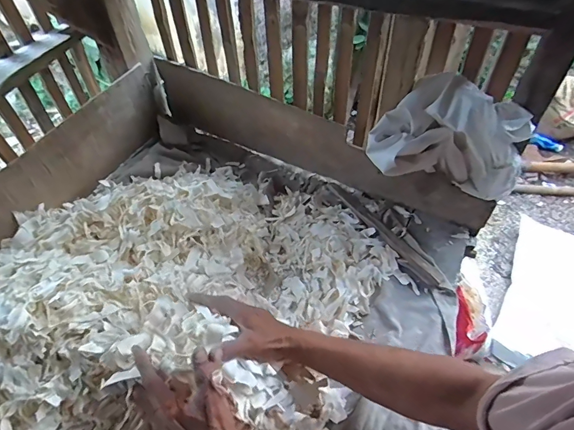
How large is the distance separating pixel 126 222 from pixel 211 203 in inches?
6.32

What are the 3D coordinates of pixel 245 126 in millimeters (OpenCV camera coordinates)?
(-94, -202, 866)

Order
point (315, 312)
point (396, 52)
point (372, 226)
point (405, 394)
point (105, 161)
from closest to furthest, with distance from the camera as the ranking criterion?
1. point (405, 394)
2. point (396, 52)
3. point (315, 312)
4. point (372, 226)
5. point (105, 161)

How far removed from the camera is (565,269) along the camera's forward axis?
1.431 meters

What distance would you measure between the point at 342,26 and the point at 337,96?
13.7 cm

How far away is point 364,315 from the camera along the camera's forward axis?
62.5 cm

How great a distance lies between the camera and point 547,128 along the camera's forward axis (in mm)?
1705

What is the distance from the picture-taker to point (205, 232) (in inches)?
27.46

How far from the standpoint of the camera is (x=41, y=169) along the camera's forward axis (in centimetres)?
73.9

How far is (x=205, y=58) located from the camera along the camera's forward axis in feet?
2.740

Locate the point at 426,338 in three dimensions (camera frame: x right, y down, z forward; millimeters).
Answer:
(218, 194, 590)

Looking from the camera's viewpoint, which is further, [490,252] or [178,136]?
[490,252]

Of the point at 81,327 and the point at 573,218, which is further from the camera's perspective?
the point at 573,218

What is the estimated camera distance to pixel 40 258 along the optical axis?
58.0 centimetres

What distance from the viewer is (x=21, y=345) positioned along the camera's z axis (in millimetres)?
511

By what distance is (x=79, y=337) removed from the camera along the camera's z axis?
1.671 ft

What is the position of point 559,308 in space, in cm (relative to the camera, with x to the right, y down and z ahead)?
(96.5, 33.2, 132.8)

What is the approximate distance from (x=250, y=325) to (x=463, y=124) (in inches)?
17.06

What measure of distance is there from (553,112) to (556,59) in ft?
4.837

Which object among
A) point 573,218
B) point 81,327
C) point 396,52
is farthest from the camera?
point 573,218

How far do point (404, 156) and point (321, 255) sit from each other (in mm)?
223

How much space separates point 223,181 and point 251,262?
0.697 ft

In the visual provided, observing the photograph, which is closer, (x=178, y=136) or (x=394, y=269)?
(x=394, y=269)
